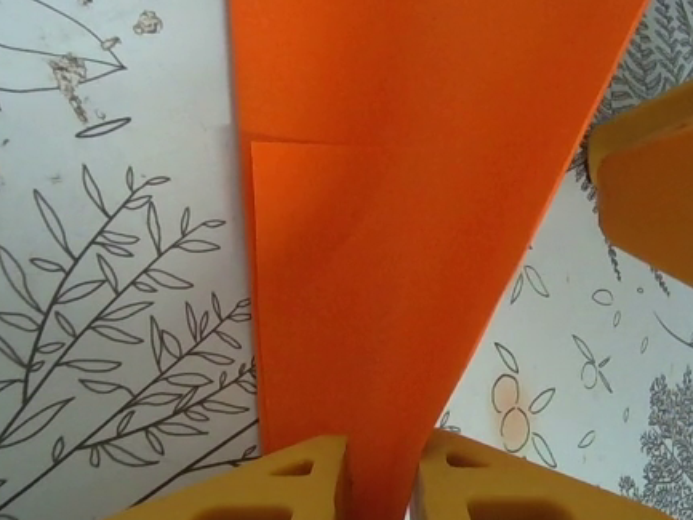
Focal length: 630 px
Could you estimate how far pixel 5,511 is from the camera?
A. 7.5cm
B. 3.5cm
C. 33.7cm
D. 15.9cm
A

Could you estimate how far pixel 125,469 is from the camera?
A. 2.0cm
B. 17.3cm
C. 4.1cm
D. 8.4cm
D

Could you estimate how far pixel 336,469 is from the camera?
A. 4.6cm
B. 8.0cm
B

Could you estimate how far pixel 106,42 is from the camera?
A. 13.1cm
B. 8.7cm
B

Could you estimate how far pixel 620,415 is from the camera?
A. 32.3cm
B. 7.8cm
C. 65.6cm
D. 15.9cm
D

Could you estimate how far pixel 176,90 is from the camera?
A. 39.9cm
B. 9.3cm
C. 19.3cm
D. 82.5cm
B

